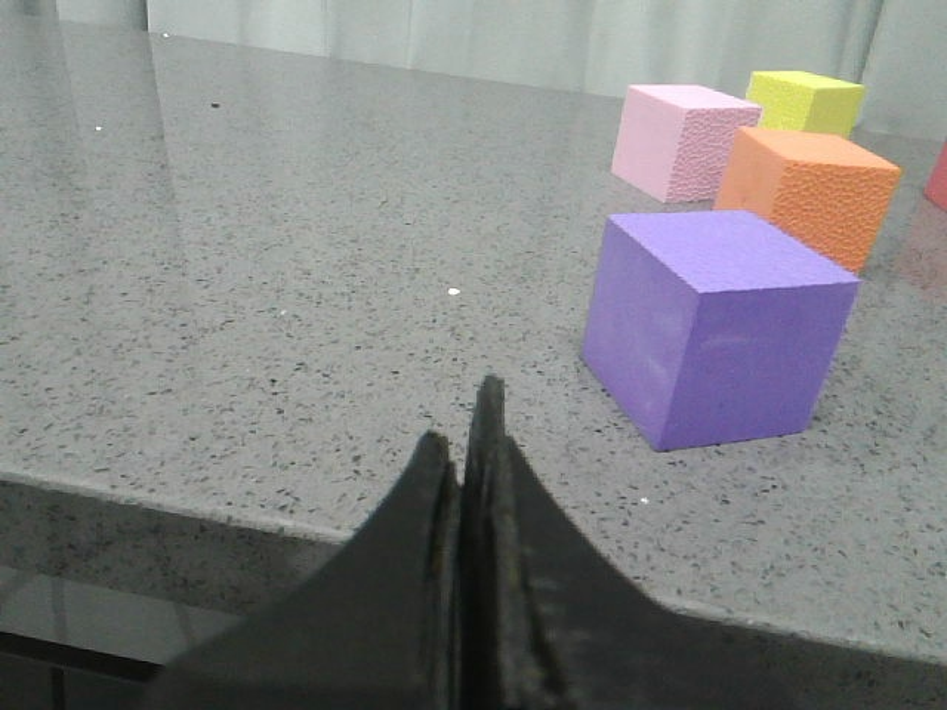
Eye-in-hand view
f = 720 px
### For this image, determine the depth of the purple cube at (715, 326). Answer in inches.
approx. 8.6 in

### will need to grip the purple cube at (715, 326), how wide is it
Answer in inches.
approx. 3.2 in

### Let me know the depth of the pink cube at (678, 126). Answer in inches.
approx. 17.3 in

